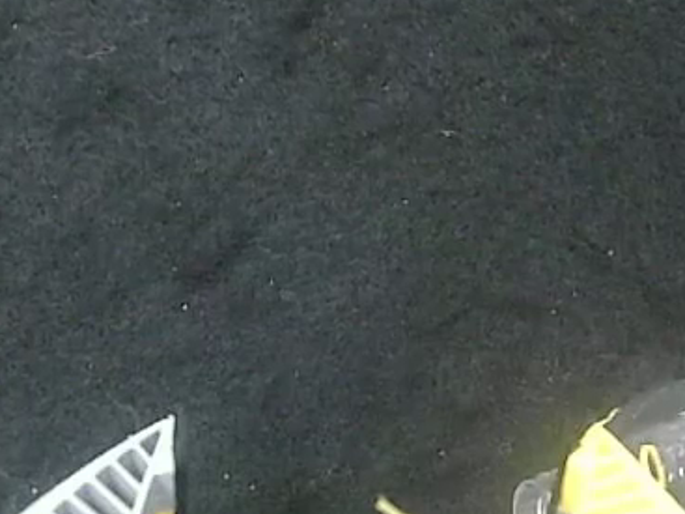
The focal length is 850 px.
Prompt: Give the depth of the spot at pixel (493, 217) relative to the camera. Give it in mm. Tell me briefly.
Response: Depth: 195 mm.

Prompt: Looking at this photo, what's the depth of the spot at pixel (4, 230), in mm? Answer in a sentence.
Response: It's about 178 mm away.

Prompt: In this picture, how far from the camera is the spot at pixel (77, 436), in mm? Tell me briefly.
Response: Somewhere near 160 mm.

Prompt: In terms of distance from the camera, by what margin does the spot at pixel (568, 30) exceed the spot at pixel (97, 322), in mm? Tell me briefly.
Response: By about 44 mm.

Prompt: Please verify whether the lens is less than 70 mm from the spot at pixel (445, 412). True or false?
Response: False

Prompt: distance from camera to the spot at pixel (45, 273), in mm? Tell me briefly.
Response: About 175 mm.

Prompt: Using depth, how far is the spot at pixel (97, 322) from the spot at pixel (4, 230), in mm? Tell me briefly.
Response: 29 mm

